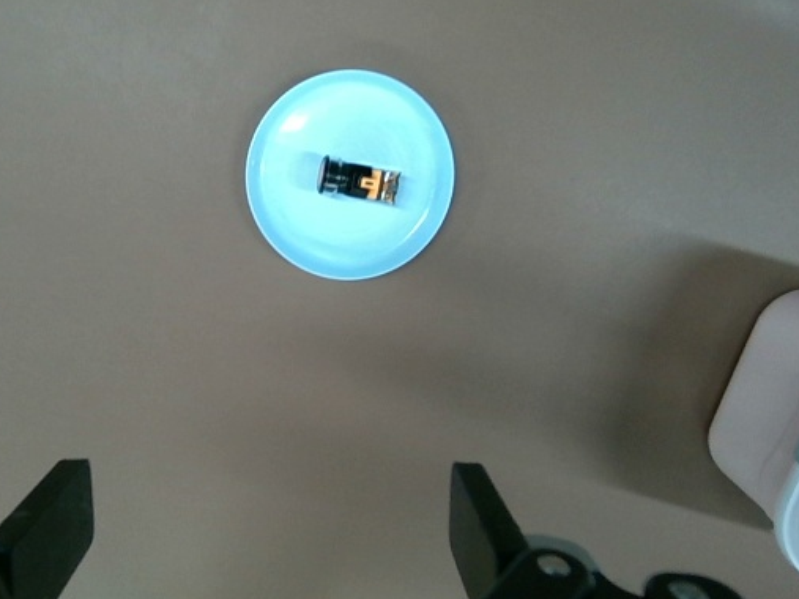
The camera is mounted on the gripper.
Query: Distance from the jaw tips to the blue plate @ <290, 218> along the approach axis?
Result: 0.412 meters ahead.
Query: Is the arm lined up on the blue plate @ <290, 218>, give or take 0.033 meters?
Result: No
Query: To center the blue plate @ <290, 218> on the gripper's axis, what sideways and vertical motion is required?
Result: It's 0.008 meters to the left and 0.070 meters up in the gripper's frame.
